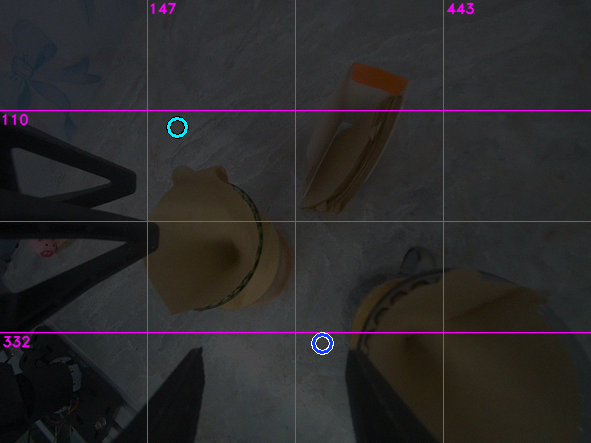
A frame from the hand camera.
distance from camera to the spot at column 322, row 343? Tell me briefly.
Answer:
Approximately 310 mm.
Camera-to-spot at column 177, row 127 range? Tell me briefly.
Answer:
404 mm from the camera.
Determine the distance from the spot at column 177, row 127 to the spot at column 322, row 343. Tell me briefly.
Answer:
384 mm
